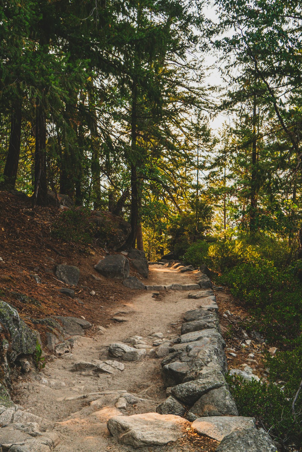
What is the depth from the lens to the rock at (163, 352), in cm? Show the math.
Edges: (155, 351), (169, 351)
Physical size across the view ~ 19.5 cm
Size in pixels = 169 - 155 = 14 px
Focal length ~ 300 px
Depth = focal length * physical size / size in pixels = 300 * 19.5 / 14 = 417.9 cm
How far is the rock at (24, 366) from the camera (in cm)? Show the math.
Edges: (22, 358), (26, 372)
Physical size across the view ~ 17.0 cm
Size in pixels = sqrt((26 - 22)**2 + (372 - 358)**2) = 15 px
Depth = focal length * physical size / size in pixels = 300 * 17.0 / 15 = 340.0 cm
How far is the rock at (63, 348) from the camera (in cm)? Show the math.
Edges: (54, 347), (70, 347)
Physical size across the view ~ 22.3 cm
Size in pixels = 70 - 54 = 16 px
Depth = focal length * physical size / size in pixels = 300 * 22.3 / 16 = 418.1 cm
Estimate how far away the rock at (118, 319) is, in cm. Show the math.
Edges: (110, 318), (128, 320)
Physical size across the view ~ 37.4 cm
Size in pixels = sqrt((128 - 110)**2 + (320 - 318)**2) = 18 px
Depth = focal length * physical size / size in pixels = 300 * 37.4 / 18 = 623.3 cm
